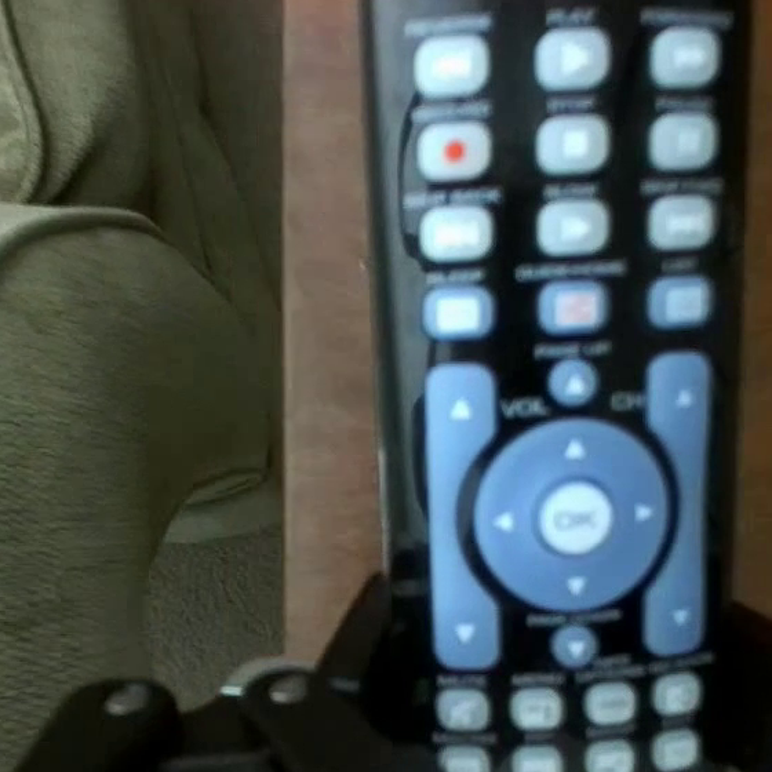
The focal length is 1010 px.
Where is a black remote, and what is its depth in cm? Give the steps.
Position in the image: (552, 97)
Edges: (381, 420), (736, 420)
Size in pixels = 736 - 381 = 355 px
Physical size ≈ 5.0 cm
Distance = focal length · physical size / size in pixels = 1010 · 5.0 / 355 = 14.2 cm
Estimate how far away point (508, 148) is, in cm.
13.5
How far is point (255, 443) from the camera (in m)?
0.70
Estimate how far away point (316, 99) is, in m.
0.33
